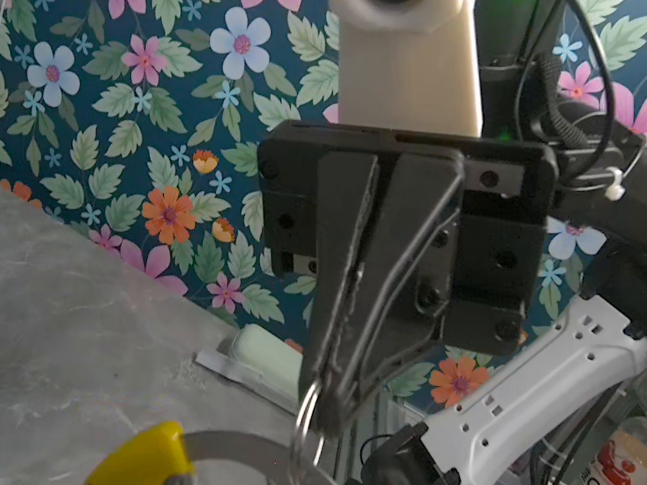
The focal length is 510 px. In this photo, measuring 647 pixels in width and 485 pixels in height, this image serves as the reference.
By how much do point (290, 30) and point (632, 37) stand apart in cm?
41.3

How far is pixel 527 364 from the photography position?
0.457m

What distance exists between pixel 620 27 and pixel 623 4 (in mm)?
24

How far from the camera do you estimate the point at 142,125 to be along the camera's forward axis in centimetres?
74.4

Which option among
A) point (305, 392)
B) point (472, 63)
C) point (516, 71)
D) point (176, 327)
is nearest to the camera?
point (305, 392)

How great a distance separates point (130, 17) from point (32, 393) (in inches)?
19.05

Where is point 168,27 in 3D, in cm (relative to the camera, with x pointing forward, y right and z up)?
(69.4, -22.1, 28.4)

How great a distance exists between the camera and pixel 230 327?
0.738 m

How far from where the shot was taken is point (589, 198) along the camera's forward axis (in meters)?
0.281

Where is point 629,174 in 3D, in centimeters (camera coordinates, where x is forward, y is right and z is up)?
(29.7, 16.8, 3.7)

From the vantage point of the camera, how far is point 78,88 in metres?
0.739

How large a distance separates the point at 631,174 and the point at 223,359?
487 mm

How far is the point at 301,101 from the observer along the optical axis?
0.702 m

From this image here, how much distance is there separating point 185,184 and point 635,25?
614 mm

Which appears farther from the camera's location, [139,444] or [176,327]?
[176,327]

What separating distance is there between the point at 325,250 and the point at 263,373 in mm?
519

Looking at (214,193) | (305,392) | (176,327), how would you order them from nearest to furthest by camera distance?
1. (305,392)
2. (176,327)
3. (214,193)

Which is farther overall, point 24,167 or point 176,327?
point 24,167

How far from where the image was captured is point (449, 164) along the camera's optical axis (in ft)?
0.531

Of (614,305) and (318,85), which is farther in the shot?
(318,85)

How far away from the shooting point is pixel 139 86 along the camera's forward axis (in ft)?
2.381

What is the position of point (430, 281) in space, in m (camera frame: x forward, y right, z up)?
(0.164, 0.032, -0.011)

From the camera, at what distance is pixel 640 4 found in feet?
1.985
